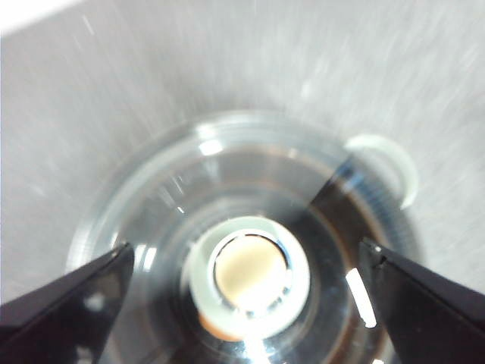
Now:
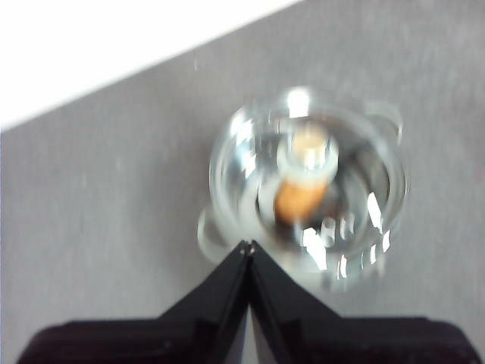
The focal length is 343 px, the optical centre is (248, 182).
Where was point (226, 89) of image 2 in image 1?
[140, 72]
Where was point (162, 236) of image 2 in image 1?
hidden
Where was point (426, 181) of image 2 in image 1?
[430, 226]
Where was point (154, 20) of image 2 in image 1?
out of view
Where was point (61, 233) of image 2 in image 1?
out of view
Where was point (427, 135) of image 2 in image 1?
[432, 151]
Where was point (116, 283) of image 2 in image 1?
out of view
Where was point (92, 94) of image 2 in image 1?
out of view
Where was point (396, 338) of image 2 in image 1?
on the gripper
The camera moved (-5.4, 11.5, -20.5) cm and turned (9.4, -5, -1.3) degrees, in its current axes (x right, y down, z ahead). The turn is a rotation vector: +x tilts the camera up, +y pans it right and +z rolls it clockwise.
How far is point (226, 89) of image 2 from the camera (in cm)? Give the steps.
In image 1: (140, 72)
Lens distortion: small
Corrected for the turn = (140, 72) rotated by (-9.4, 5, 1.3) degrees = (177, 131)
Parallax in x = 177 - 226 = -49 px
Pixels from centre = 177 - 248 = -71 px
Depth = (focal length * move right - pixels from centre * move ahead) / parallax = (343 * (-5.4) - (-71) * (-20.5)) / (-49) = (-1852.2 - 1455.5) / (-49) = -3307.7 / (-49) = 67.5 cm
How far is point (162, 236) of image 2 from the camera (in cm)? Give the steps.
In image 1: hidden, so can't triangulate
Depth ≈ 55.0 cm
